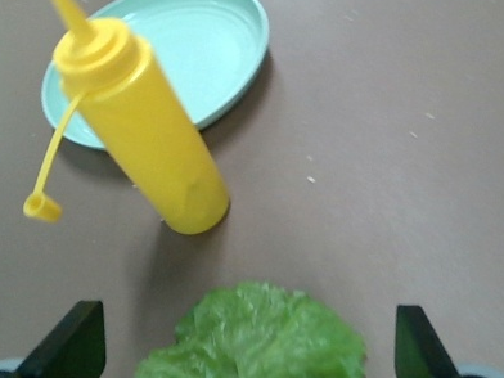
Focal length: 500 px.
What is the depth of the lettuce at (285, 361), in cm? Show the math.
True size ~ 11.5 cm
Endpoints: (142, 361), (363, 361)
Size in pixels = 363 - 142 = 221 px
Distance = focal length * true size / size in pixels = 500 * 11.5 / 221 = 26.0 cm
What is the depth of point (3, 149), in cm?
42.1
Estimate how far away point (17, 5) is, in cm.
56.9
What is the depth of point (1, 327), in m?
0.316
